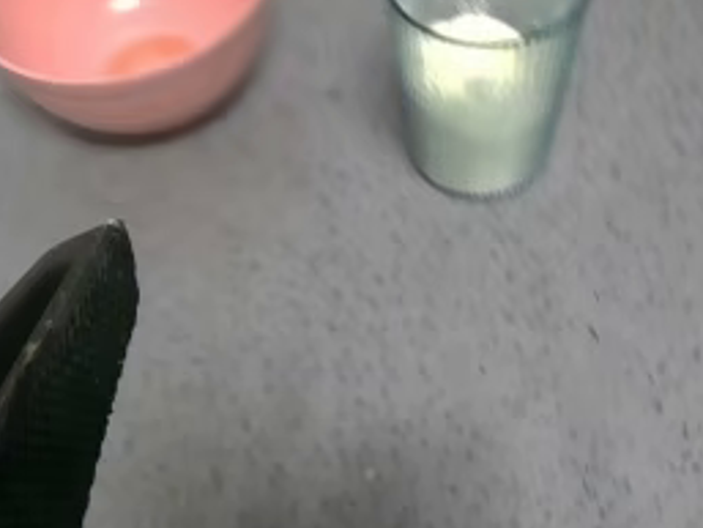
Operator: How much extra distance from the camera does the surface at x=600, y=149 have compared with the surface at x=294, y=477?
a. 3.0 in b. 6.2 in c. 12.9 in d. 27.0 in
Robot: a
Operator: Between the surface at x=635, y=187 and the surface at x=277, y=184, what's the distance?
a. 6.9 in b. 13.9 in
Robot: a
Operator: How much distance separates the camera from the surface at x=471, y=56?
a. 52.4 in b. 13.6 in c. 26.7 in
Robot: b
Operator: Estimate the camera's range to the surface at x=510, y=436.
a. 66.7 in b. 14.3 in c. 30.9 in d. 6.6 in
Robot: b
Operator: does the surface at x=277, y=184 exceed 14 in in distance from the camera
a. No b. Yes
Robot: b
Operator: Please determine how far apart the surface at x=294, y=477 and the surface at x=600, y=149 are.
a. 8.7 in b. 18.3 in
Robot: a
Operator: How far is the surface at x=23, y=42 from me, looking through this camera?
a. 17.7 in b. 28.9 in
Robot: a
